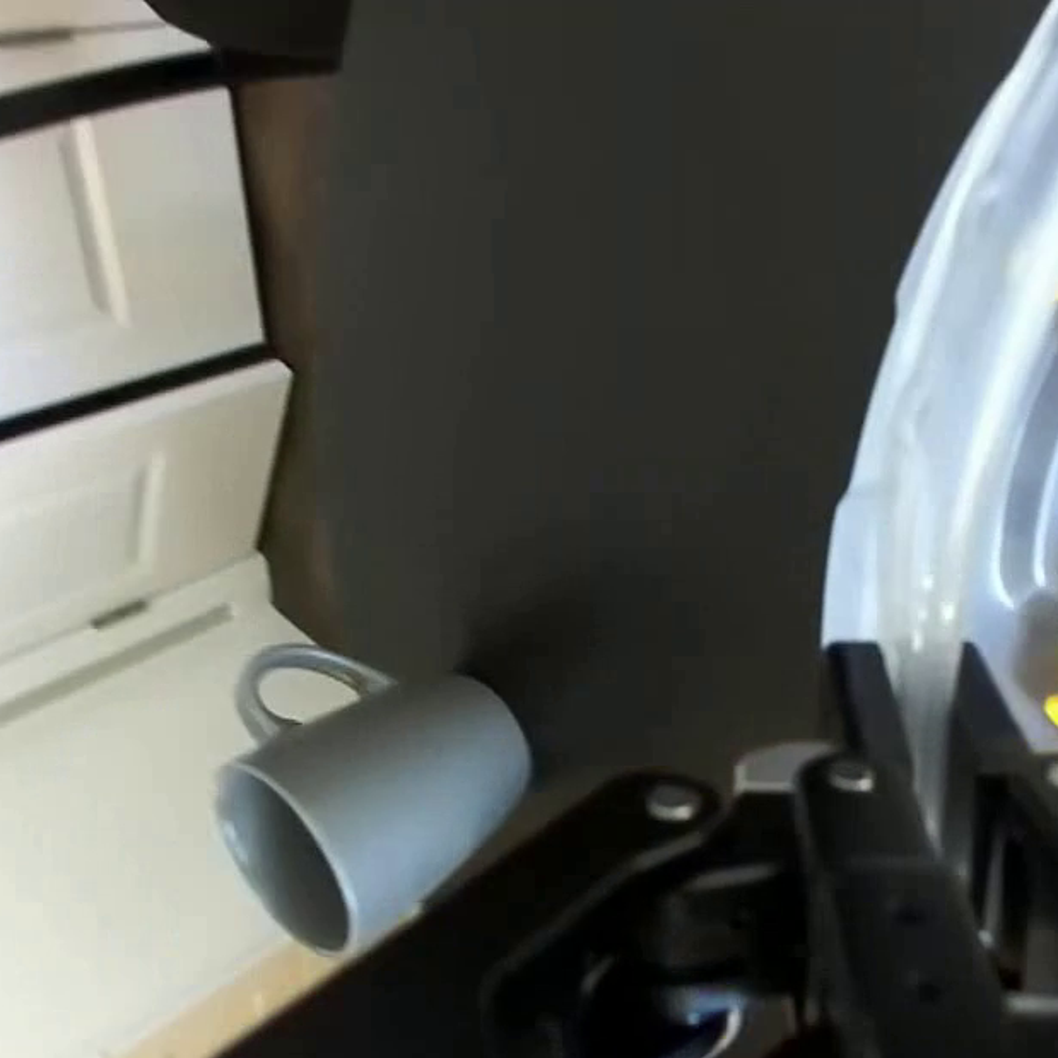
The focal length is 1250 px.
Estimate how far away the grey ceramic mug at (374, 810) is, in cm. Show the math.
Real size: about 11.6 cm
Edges: (217, 779), (494, 835)
Apparent size = sqrt((494 - 217)^2 + (835 - 779)^2) = 283 px
Distance from the camera = focal length * real size / apparent size = 1250 * 11.6 / 283 = 51.2 cm
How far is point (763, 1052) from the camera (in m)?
0.53
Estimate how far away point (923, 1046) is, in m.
0.08
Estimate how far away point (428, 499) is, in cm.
52.1
